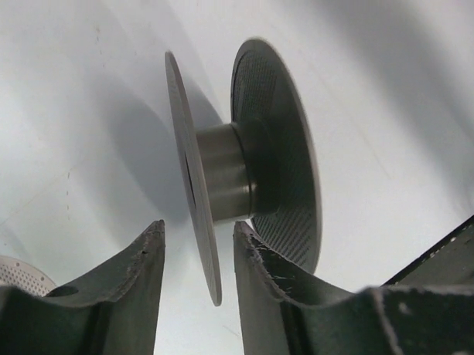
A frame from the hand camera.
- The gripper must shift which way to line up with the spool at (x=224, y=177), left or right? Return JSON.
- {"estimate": "right"}
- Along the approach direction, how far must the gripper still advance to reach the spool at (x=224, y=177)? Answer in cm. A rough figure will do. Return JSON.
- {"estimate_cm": 7}
